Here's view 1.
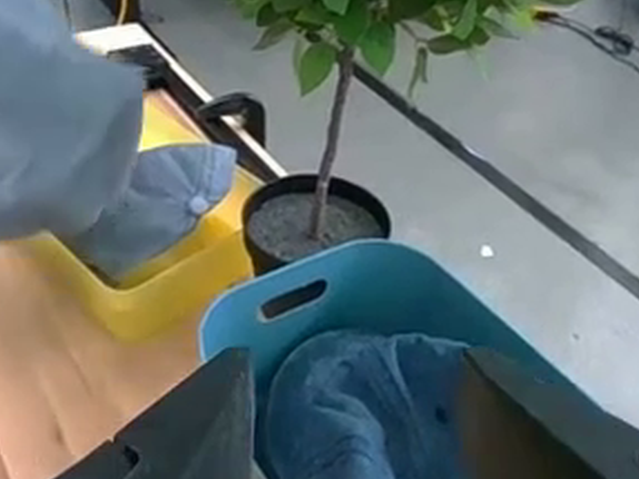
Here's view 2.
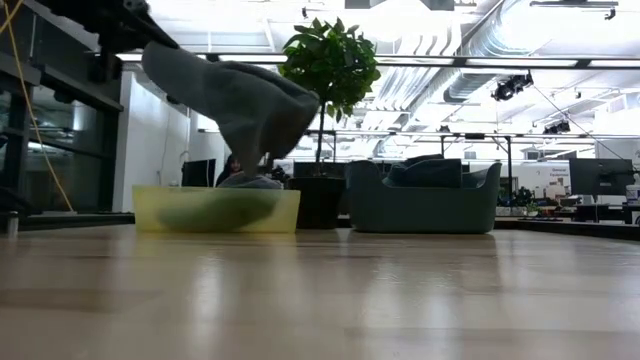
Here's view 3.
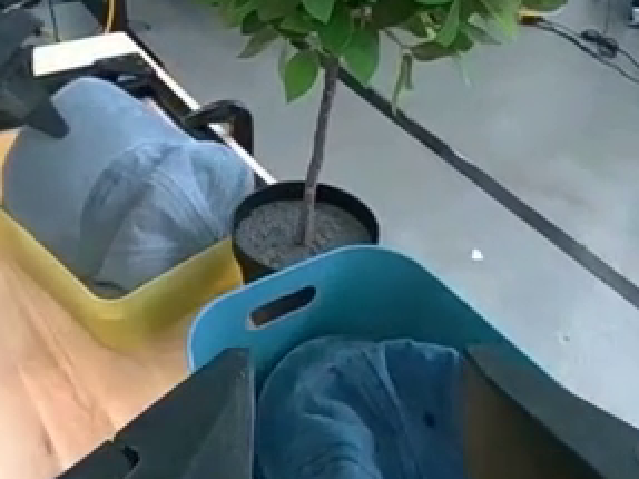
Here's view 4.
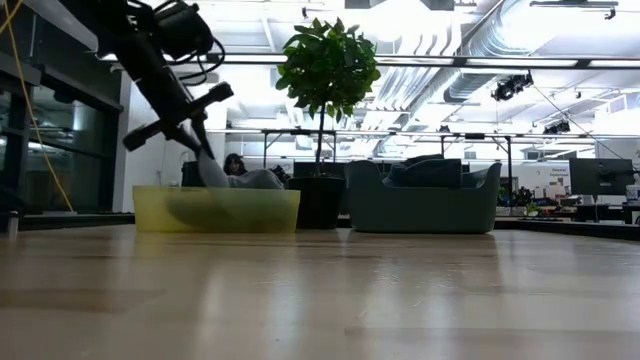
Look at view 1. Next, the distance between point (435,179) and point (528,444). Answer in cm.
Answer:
Approximately 231.3cm
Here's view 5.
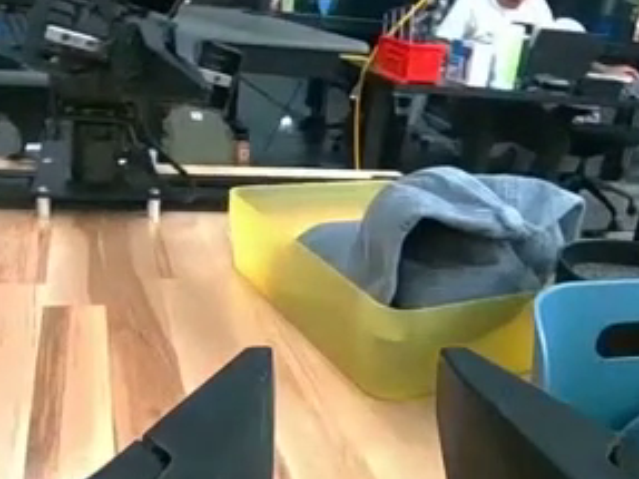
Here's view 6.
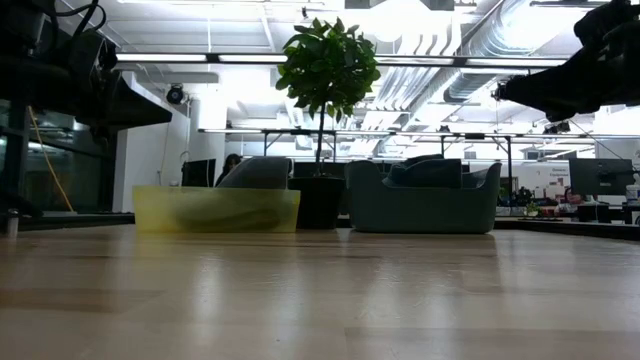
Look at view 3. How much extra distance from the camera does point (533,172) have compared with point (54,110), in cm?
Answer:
Approximately 187.6cm
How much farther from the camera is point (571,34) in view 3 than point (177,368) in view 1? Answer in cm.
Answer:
284.2cm
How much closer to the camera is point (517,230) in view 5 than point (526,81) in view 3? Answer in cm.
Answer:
256.3cm
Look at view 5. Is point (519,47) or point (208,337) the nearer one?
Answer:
Point (208,337)
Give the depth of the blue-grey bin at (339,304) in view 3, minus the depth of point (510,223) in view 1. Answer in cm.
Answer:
-165.5cm
